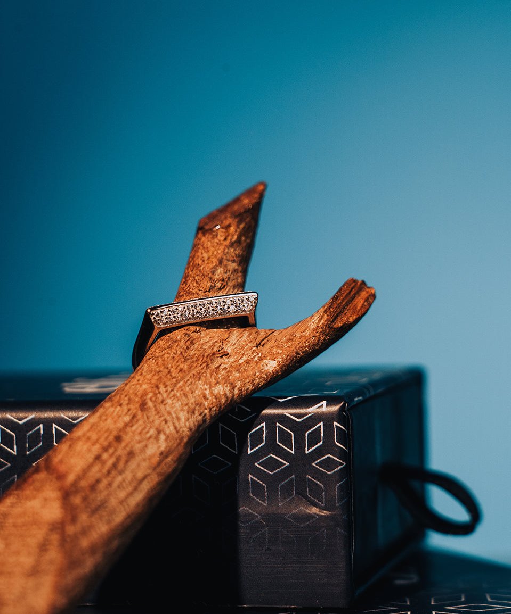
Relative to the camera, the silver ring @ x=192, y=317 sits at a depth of 19.1 cm.
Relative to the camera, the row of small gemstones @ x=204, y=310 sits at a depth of 19.1 cm.
